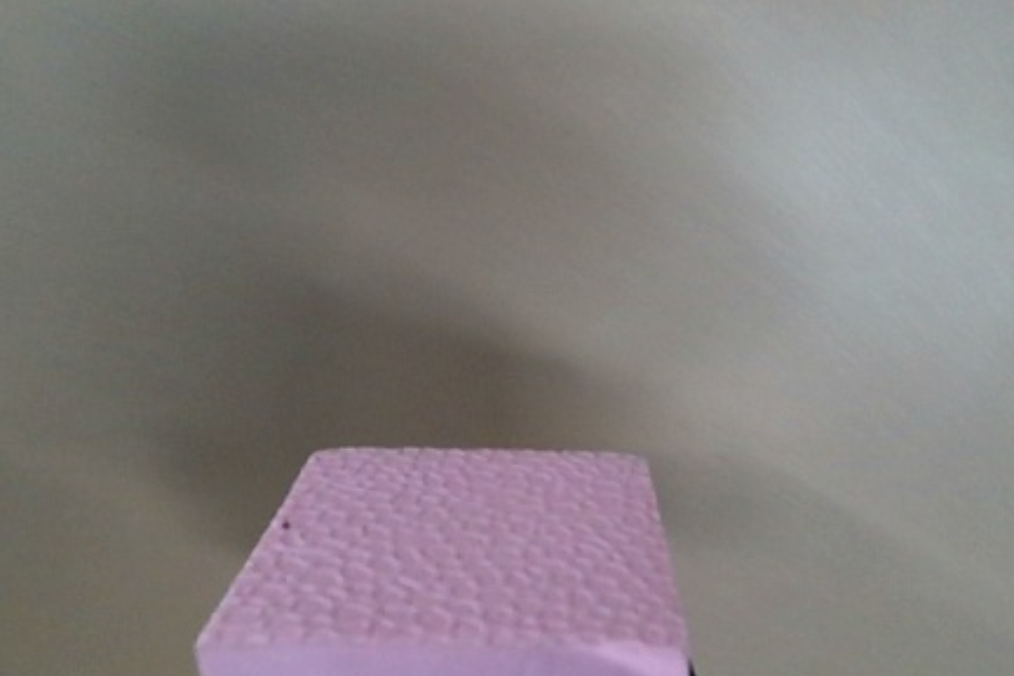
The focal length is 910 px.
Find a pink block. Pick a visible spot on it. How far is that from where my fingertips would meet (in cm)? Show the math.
Where the fingertips would meet: at (471, 648), depth ≈ 16.4 cm
Pink block: at (444, 649), depth ≈ 10.6 cm
Forward = object depth - fingertip depth = 10.6 - 16.4 = -5.8 cm
Right of the fingertips ≈ 0.1 cm
Down from the fingertips ≈ -2.1 cm
Distance = √(forward² + right² + down²) = √((-5.8)² + 0.1² + (-2.1)²) = 6.2 cm
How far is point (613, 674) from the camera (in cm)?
10.6
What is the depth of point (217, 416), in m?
0.225
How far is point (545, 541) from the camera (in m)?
0.127
